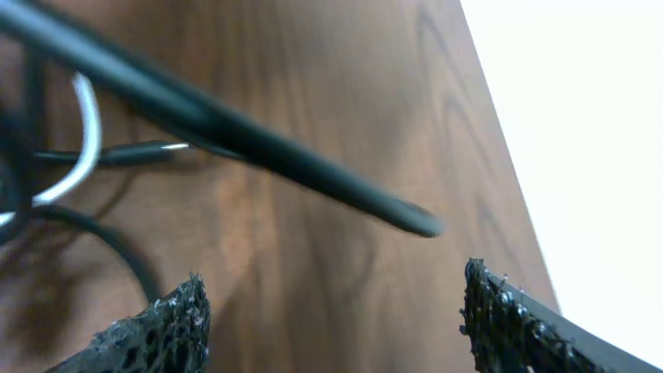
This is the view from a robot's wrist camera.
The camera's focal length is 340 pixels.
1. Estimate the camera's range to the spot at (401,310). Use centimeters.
Around 21.8 cm.
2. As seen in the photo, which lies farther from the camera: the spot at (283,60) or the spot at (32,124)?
Farther: the spot at (283,60)
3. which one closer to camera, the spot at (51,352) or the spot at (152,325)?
The spot at (152,325) is nearer.
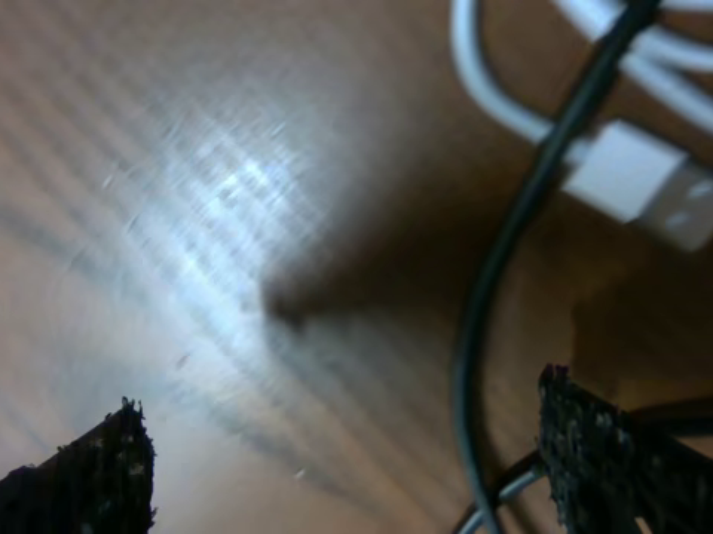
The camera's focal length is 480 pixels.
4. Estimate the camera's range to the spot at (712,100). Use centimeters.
Around 8.8 cm.
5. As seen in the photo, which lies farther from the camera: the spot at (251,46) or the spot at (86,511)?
Farther: the spot at (251,46)
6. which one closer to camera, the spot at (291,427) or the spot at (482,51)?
The spot at (482,51) is nearer.
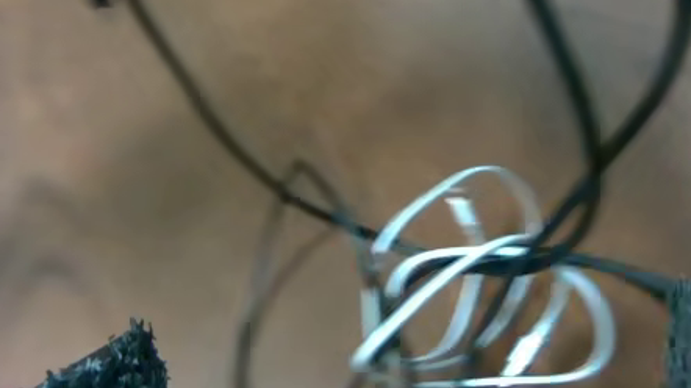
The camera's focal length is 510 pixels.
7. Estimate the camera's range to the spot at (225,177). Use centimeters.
Around 40.3 cm.
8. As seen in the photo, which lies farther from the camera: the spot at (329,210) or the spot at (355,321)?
Farther: the spot at (329,210)
